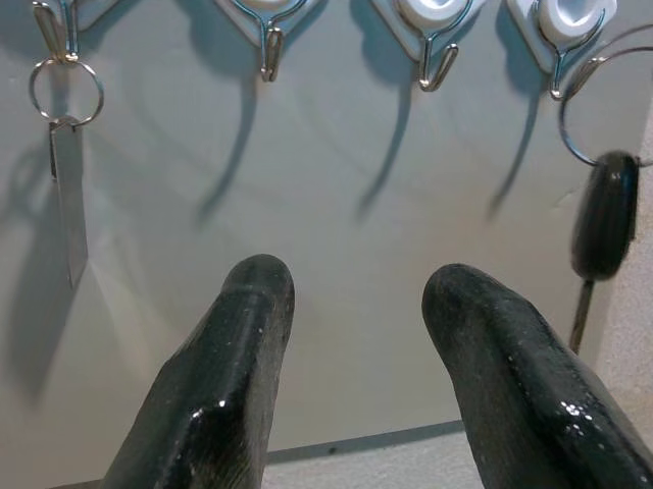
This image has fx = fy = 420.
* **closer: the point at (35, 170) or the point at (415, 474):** the point at (35, 170)
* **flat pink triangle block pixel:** no flat pink triangle block in view
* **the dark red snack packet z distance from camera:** not visible
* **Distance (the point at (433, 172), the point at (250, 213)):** 0.075 m
